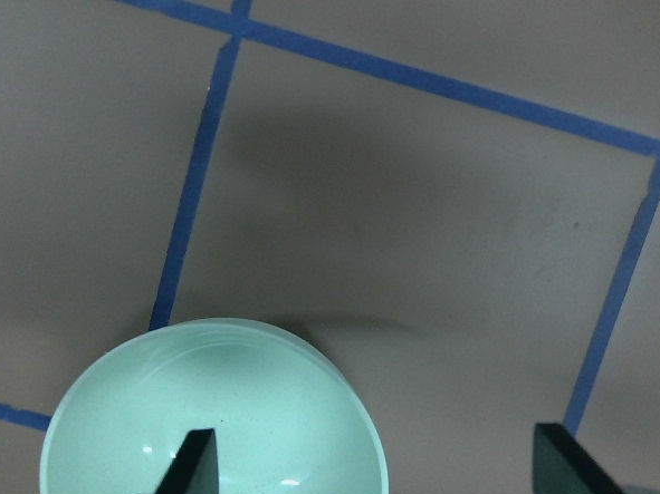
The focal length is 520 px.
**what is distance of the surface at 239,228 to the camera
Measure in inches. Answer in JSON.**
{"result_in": 10.7}

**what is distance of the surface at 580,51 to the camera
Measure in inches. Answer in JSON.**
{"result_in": 10.3}

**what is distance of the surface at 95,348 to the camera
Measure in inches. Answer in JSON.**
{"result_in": 11.1}

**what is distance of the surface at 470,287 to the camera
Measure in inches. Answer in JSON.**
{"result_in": 10.9}

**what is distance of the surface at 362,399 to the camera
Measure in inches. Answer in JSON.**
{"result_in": 11.3}

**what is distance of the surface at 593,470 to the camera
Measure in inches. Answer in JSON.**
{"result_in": 4.6}

